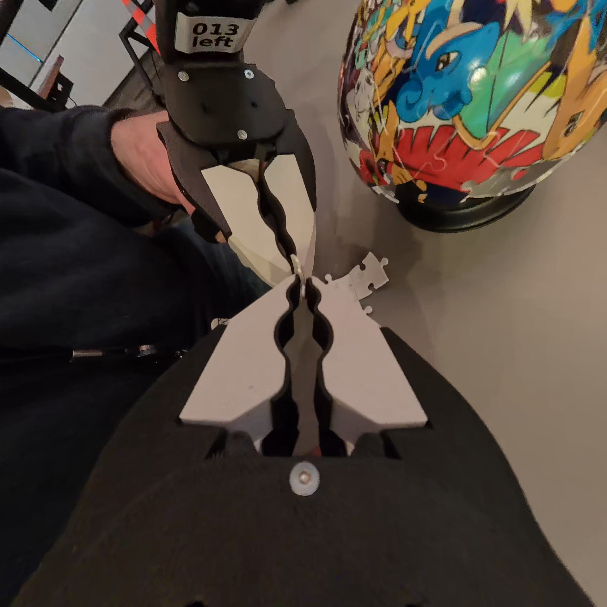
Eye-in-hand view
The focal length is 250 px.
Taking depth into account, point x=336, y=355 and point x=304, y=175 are 0.137 m apart.
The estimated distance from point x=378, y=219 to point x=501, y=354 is 0.133 m.
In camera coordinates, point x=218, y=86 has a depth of 0.153 m.
